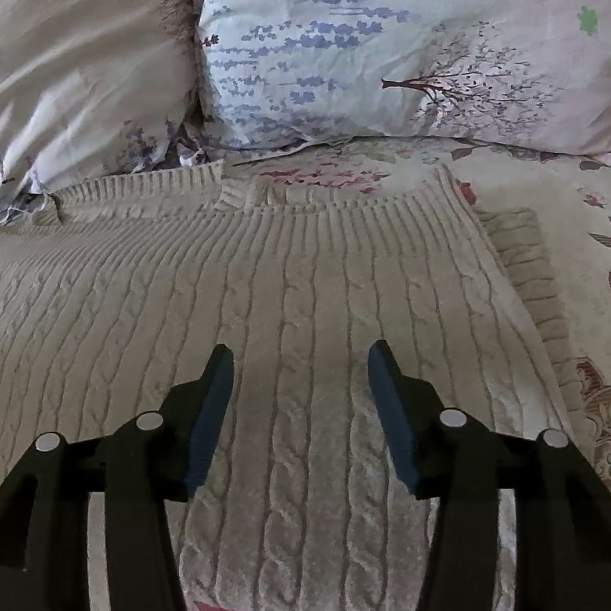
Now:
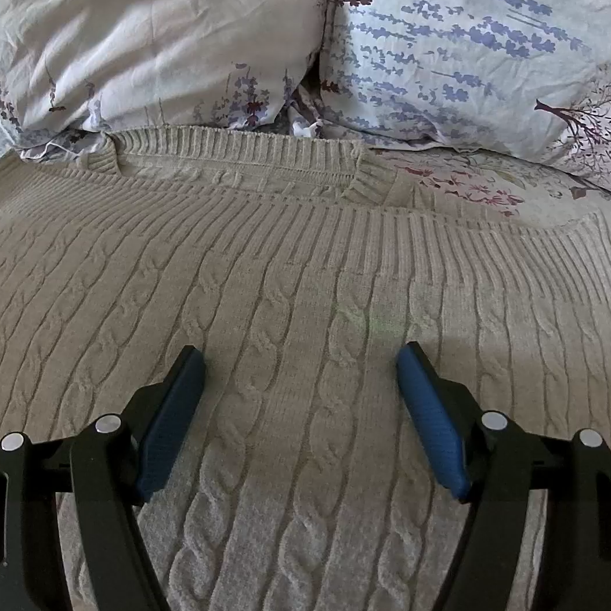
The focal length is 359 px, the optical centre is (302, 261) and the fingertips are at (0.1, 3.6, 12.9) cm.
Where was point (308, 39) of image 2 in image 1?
[180, 84]
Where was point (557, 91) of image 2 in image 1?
[399, 65]
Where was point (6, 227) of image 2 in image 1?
out of view
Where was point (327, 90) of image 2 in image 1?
[207, 122]
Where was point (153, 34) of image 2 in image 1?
[61, 112]
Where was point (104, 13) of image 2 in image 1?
[25, 100]
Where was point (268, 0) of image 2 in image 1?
[142, 61]
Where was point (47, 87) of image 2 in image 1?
out of view
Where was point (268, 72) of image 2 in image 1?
[152, 121]
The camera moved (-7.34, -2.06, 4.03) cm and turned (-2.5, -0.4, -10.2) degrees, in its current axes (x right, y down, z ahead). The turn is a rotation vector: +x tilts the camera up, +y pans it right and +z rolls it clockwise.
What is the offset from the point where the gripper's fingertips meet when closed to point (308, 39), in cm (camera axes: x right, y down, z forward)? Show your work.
Match in image 1: (180, 84)
Lens distortion: too large to triangulate
Estimated depth ≈ 20.7 cm
Right of the camera ≈ 0.4 cm
Down from the camera ≈ -14.8 cm
Offset = (right, down, depth) - fingertips = (0.4, -14.8, 20.7) - (0.1, 3.6, 12.9) = (0.3, -18.4, 7.8) cm
Would the fingertips close on that exact spot? no
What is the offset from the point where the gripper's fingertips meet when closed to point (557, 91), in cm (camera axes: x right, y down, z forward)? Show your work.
Match in image 1: (399, 65)
Lens distortion: too large to triangulate
Estimated depth ≈ 17.0 cm
Right of the camera ≈ 16.7 cm
Down from the camera ≈ -11.1 cm
Offset = (right, down, depth) - fingertips = (16.7, -11.1, 17.0) - (0.1, 3.6, 12.9) = (16.6, -14.7, 4.1) cm
Would the fingertips close on that exact spot? no
